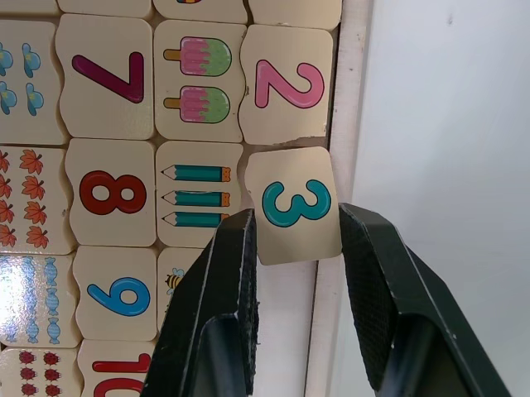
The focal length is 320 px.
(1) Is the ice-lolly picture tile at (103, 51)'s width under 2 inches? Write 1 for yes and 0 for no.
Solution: 1
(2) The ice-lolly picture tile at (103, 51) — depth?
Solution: about 94 millimeters
